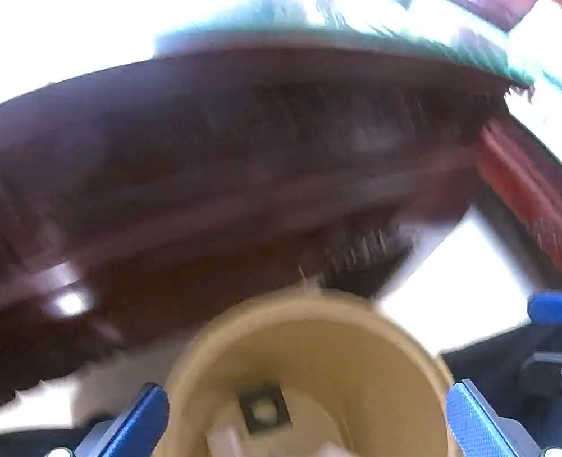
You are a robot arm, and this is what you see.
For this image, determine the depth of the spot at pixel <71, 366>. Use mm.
approximately 251 millimetres
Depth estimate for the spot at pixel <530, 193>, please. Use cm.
approximately 63.2 centimetres
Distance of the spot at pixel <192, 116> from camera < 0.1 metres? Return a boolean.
false
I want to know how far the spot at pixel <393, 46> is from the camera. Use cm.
approximately 19.4 centimetres
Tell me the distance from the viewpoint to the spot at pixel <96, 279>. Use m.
approximately 0.225 metres
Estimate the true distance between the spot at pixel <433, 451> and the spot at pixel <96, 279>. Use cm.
approximately 34.9 centimetres
